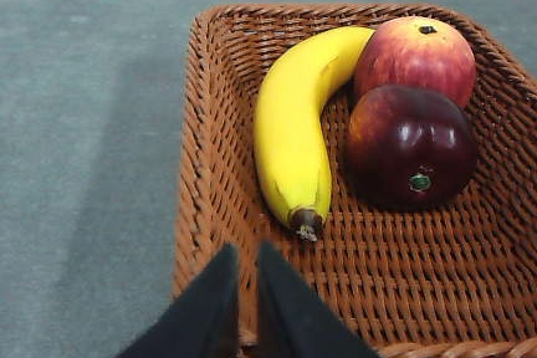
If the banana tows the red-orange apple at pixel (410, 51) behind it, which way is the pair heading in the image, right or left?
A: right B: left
B: left
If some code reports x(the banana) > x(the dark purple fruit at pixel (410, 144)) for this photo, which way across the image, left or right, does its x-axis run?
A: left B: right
A: left
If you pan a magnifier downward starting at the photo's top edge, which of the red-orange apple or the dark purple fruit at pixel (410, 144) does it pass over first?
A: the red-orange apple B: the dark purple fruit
A: the red-orange apple
